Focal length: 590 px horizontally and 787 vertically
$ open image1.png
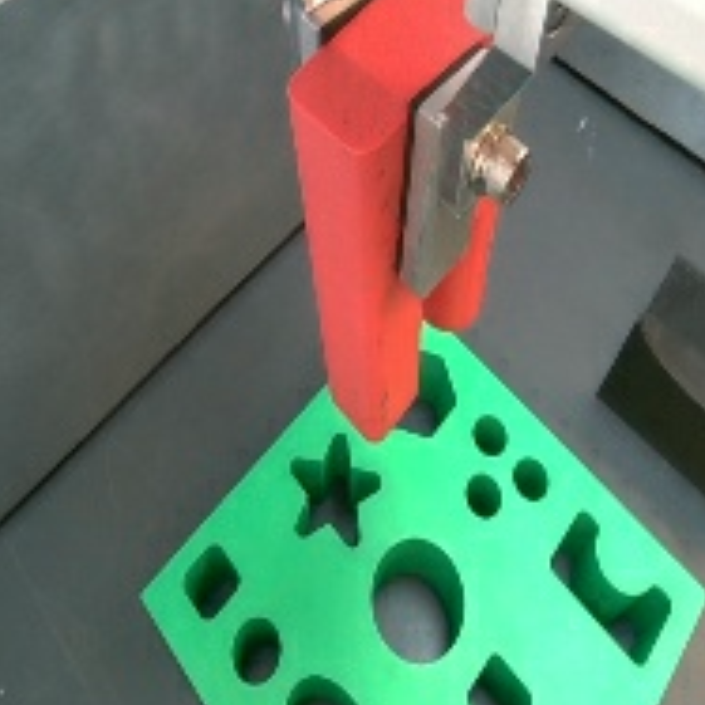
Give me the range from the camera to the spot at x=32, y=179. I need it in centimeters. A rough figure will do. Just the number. 39
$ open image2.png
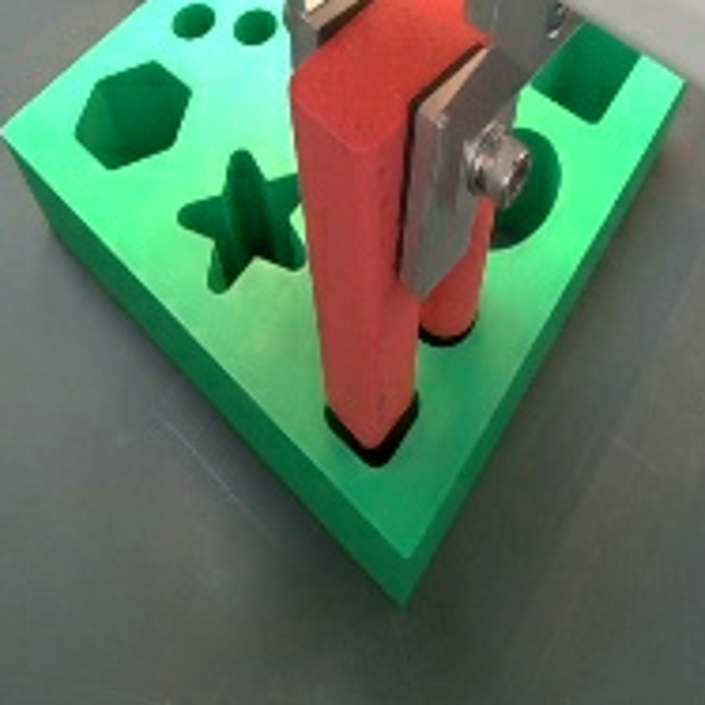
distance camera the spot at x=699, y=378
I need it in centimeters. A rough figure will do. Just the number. 26
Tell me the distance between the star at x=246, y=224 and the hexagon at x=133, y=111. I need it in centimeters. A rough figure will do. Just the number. 8
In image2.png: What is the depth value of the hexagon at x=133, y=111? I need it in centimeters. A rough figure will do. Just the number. 29
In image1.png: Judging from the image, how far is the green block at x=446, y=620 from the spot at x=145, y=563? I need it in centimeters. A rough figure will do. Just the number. 20
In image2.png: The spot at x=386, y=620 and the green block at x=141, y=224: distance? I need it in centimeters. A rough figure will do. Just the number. 15
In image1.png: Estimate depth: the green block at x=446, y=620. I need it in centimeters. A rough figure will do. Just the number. 37
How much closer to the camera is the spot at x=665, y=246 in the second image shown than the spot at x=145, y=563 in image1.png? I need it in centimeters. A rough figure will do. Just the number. 10
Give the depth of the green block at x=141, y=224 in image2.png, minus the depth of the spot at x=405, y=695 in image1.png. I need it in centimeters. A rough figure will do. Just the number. -8
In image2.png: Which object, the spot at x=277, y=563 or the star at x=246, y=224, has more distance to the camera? star at x=246, y=224
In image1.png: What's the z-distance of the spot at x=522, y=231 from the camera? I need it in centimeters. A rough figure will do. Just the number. 51
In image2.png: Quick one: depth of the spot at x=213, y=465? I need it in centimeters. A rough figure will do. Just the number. 25
